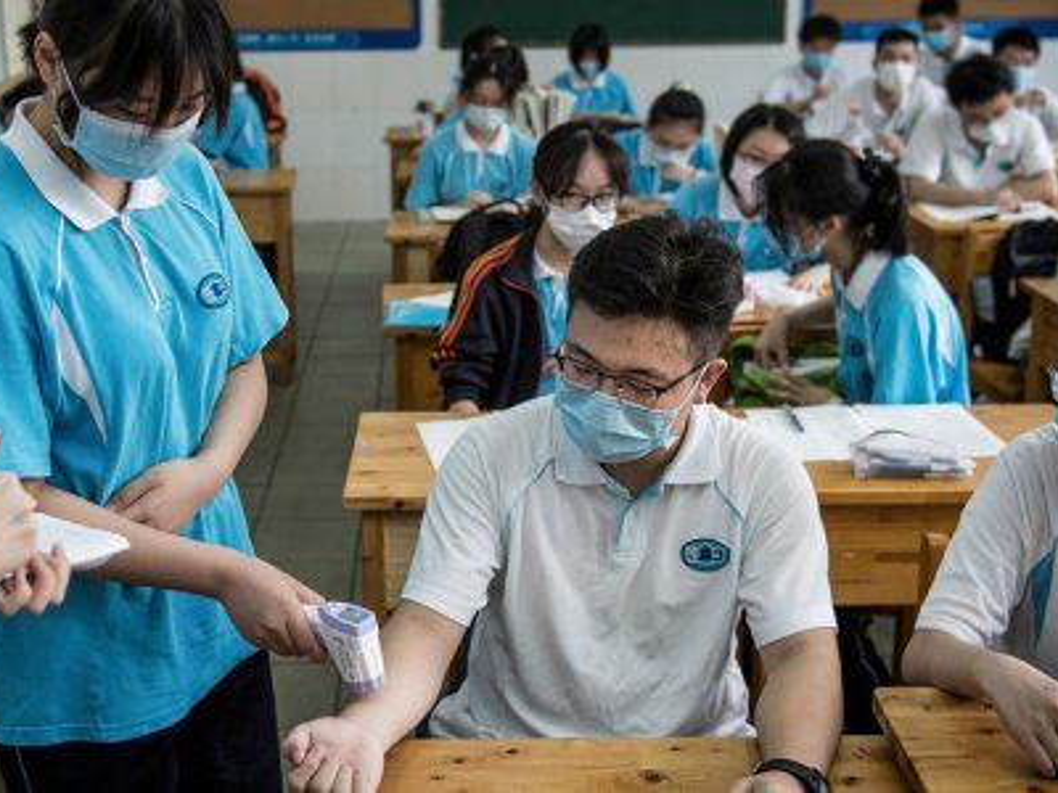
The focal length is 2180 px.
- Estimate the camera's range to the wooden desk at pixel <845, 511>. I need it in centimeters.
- 273.4 cm
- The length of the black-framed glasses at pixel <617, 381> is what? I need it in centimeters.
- 13.6 cm
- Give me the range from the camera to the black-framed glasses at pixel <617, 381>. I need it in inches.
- 84.6 in
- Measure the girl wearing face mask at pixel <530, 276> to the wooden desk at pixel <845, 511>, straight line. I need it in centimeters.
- 65.6 cm
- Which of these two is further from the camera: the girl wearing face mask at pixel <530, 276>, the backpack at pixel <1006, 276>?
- the backpack
